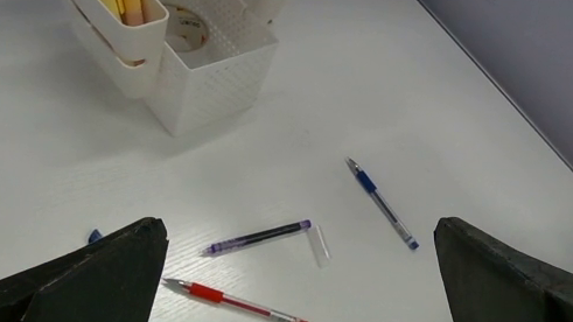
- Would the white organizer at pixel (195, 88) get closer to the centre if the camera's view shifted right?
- no
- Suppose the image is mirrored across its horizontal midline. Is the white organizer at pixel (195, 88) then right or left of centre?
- left
